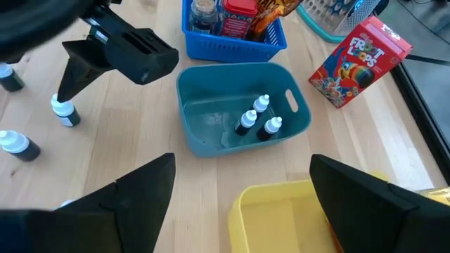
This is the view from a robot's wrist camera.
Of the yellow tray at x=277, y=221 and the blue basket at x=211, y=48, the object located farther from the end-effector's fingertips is the blue basket.
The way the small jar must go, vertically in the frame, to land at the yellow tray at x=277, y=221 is down.
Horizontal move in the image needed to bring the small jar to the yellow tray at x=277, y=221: right.
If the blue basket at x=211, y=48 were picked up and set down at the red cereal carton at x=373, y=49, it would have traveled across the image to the right.
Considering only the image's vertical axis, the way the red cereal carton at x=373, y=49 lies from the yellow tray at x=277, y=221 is up.
